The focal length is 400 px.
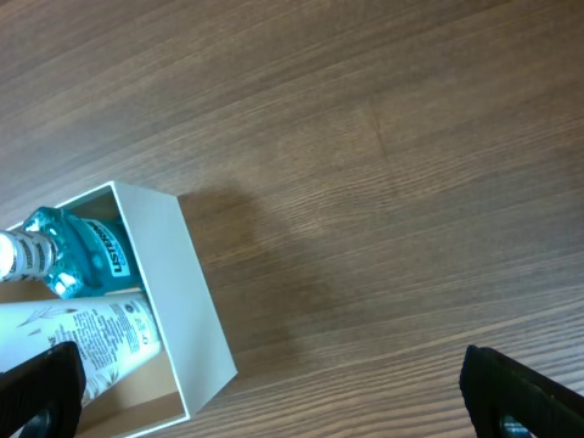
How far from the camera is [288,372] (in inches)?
14.33

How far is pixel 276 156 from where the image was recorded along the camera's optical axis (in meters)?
0.381

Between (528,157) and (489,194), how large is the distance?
4.4cm

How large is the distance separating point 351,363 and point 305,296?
7.1 centimetres

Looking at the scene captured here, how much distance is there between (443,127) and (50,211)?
32.6cm

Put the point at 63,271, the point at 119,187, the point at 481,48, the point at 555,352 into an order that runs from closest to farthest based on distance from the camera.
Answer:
the point at 63,271
the point at 119,187
the point at 555,352
the point at 481,48

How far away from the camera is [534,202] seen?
0.335m

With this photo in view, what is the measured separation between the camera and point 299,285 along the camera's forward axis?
368 mm

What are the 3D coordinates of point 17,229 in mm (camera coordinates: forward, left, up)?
(312, 223, -8)

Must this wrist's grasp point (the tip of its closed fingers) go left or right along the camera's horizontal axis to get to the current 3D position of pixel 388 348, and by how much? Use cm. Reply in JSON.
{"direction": "right", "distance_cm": 8.7}

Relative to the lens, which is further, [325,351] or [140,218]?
[325,351]

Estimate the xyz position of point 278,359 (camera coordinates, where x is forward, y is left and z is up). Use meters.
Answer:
(0.367, 0.013, -0.131)

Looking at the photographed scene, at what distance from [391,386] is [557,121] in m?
0.268

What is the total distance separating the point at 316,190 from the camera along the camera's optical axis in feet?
1.217

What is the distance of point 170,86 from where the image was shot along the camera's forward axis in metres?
0.409

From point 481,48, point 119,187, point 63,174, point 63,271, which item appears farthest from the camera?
point 63,174

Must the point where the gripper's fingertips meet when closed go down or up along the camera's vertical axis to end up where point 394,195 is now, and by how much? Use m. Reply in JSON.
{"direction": "up", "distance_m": 0.056}

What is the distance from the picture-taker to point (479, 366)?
0.089 metres

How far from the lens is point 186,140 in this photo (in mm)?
401

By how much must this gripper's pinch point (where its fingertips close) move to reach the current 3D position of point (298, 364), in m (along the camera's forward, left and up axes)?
(0.268, -0.009, -0.099)

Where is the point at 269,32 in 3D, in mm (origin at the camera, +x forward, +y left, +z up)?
(392, 23, 187)

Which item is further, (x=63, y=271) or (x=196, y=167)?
(x=196, y=167)

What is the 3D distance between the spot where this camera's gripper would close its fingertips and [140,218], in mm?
251

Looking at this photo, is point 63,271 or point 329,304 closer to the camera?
point 63,271

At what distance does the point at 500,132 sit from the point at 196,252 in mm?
299

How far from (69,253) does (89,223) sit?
46 mm

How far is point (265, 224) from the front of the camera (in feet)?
1.240
